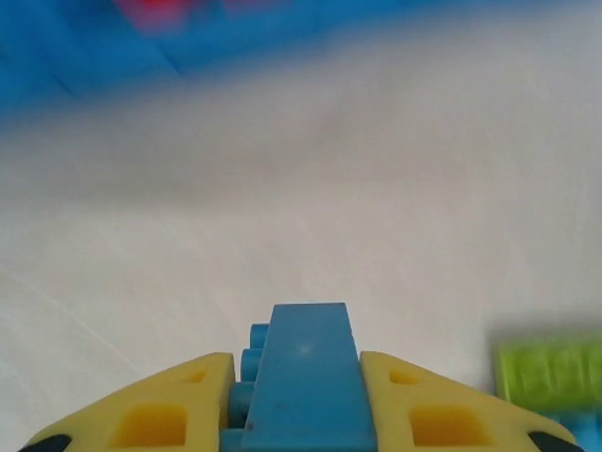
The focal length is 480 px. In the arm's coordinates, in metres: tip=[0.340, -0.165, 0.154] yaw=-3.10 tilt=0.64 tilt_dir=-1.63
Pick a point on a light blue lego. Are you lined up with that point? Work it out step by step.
Light blue lego: at (299, 434)
Where the gripper would land if it went straight down: (298, 382)
Offset right in the picture ≈ -0.002 m
Offset up in the picture ≈ -0.001 m
Picture right, in the arm's axes = (cos(yaw), sin(yaw)) = (cos(-3.10), sin(-3.10)) = (-0.999, -0.042)
Picture up, in the arm's axes = (-sin(yaw), cos(yaw)) = (0.042, -0.999)
Move = offset right * picture right + offset up * picture up = -0.002 * (-0.999, -0.042) + (-0.001) * (0.042, -0.999) = (0.002, 0.001) m
Target = tip + move = (0.340, -0.165) + (0.002, 0.001) = (0.342, -0.164) m
Length of the move = sqrt(0.002^2 + 0.001^2) = 0.002 m
Lined up (within 0.02 m)? 0.002 < 0.02, so yes
